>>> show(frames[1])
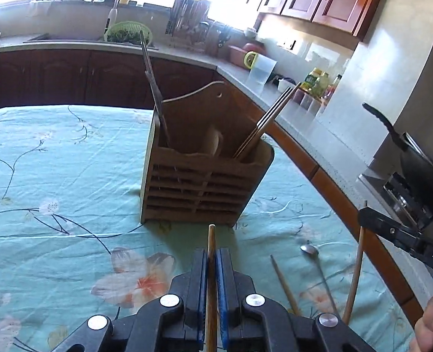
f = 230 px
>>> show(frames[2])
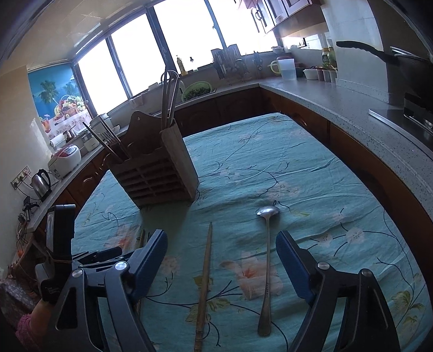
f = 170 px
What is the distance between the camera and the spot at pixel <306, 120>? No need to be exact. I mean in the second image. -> I'd say 55cm.
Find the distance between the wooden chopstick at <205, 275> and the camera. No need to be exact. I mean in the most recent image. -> 18cm from the camera.
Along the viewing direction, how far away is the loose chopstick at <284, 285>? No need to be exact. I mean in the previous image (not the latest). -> Looks like 32cm.
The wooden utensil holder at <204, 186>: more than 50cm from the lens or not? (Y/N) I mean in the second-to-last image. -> N
